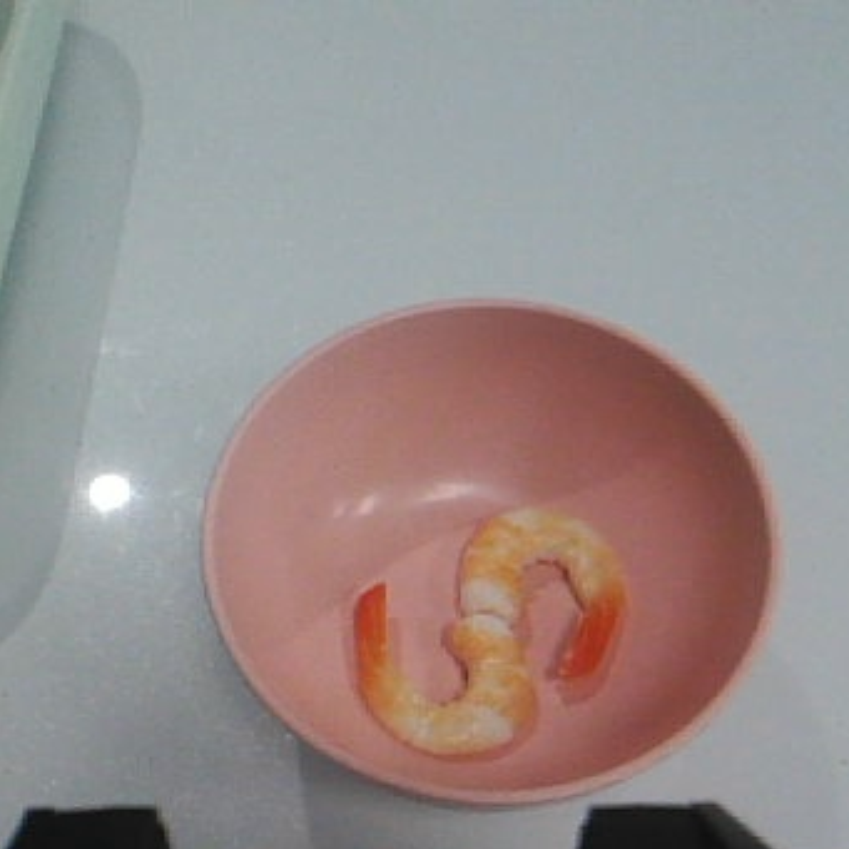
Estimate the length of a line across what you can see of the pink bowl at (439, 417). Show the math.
True size ≈ 12.9 cm
Opposite edges: (205, 552), (775, 552)
Apparent size = 775 − 205 = 570 px
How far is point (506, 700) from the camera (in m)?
0.30
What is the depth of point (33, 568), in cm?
35.6
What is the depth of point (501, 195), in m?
0.41
